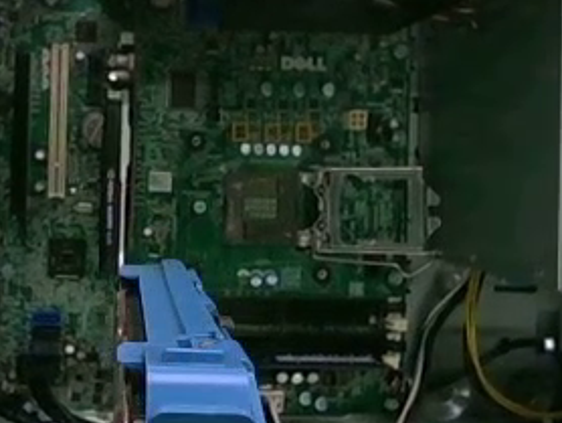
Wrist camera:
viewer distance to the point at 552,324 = 521 mm
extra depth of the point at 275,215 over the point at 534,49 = 98 mm
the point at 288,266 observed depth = 473 mm
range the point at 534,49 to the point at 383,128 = 119 mm
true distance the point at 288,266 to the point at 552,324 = 168 mm
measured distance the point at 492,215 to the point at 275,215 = 120 mm
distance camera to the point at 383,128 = 475 mm
